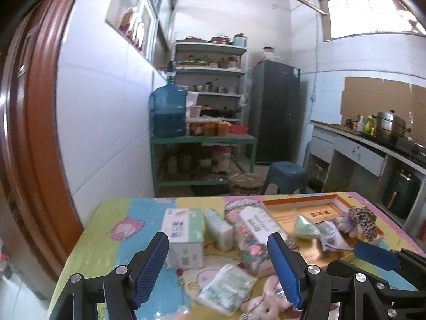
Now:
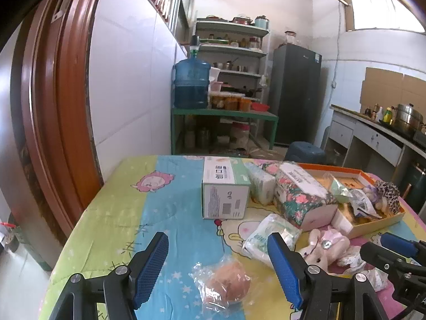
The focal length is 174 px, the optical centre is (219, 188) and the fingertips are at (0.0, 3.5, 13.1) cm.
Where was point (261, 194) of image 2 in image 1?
[220, 243]
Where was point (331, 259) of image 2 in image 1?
[283, 308]
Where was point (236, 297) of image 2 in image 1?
out of view
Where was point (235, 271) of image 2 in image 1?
out of view
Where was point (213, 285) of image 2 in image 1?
out of view
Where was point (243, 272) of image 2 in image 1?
out of view
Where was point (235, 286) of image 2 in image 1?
out of view
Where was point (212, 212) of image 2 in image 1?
[173, 263]
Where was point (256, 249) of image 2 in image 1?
[208, 300]
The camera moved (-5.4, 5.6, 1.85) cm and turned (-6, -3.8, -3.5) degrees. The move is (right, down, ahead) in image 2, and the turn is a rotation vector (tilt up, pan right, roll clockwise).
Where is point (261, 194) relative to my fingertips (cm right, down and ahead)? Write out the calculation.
In image 1: (220, 243)
Lens distortion: small
With the camera's turn undone = (220, 243) rotated by (6, 3.8, 3.5) degrees = (229, 224)
Disparity in x = 229 - 261 = -32 px
Pixels from centre = 229 - 219 = 10 px
Depth = (focal length * move right - pixels from centre * move ahead) / disparity = (174 * (-5.4) - 10 * 1.85) / (-32) = (-939.6 - 18.5) / (-32) = -958.1 / (-32) = 29.9 cm
Right of the camera = (x - centre x) * depth / focal length = (261 - 219) * 29.9 / 174 = 7.2 cm
Down from the camera = (y - centre y) * depth / focal length = (194 - 188) * 29.9 / 174 = 1.0 cm
Offset = (right, down, depth) - fingertips = (7.2, 1.0, 29.9) - (0.0, 3.5, 13.1) = (7.2, -2.5, 16.8) cm
Between the fingers? no
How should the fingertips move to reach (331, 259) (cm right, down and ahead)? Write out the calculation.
In image 1: (283, 308)
Lens distortion: too large to triangulate
Estimated depth ~ 17.3 cm
Right of the camera ~ 14.2 cm
Down from the camera ~ 8.9 cm
Offset = (right, down, depth) - fingertips = (14.2, 8.9, 17.3) - (0.0, 3.5, 13.1) = (14.2, 5.4, 4.2) cm
Between the fingers? no
